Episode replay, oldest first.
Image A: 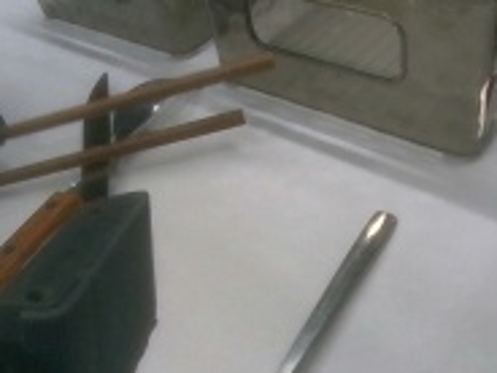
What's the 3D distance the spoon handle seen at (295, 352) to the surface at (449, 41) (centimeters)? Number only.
12.7

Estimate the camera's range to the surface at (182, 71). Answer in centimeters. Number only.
34.7

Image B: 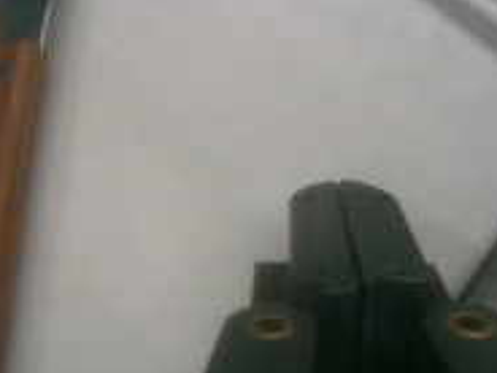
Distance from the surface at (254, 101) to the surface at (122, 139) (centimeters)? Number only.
3.2

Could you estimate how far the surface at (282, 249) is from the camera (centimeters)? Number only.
12.1

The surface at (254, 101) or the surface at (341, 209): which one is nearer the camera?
surface at (341, 209)

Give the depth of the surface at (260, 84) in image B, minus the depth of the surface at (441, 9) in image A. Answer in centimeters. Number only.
-7.1

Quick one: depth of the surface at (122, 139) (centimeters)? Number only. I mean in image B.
13.6

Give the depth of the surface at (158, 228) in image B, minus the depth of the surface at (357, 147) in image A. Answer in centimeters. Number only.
-14.4

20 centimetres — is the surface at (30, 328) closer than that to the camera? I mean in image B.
yes

